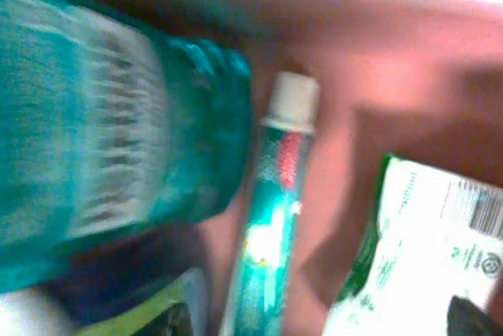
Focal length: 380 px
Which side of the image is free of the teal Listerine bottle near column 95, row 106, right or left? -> right
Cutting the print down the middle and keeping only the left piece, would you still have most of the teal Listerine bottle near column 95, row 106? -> yes
